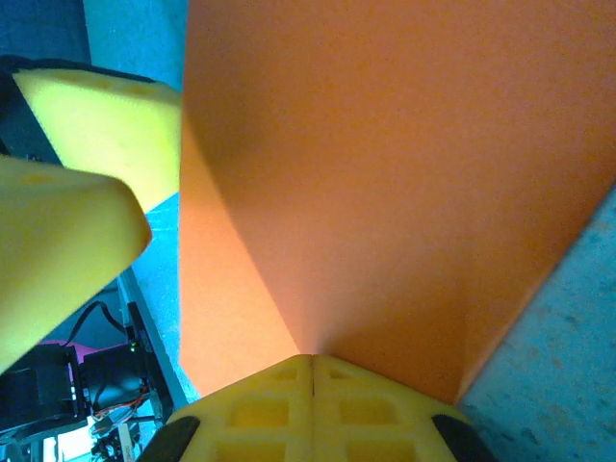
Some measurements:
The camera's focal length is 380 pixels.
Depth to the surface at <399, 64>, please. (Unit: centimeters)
6.1 centimeters.
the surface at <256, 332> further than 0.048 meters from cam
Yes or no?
Yes.
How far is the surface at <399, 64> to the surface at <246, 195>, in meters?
0.054 meters.
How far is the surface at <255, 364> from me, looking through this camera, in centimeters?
11.8 centimeters.
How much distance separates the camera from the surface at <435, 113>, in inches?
2.3 inches.
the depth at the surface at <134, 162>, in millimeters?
119 millimeters.
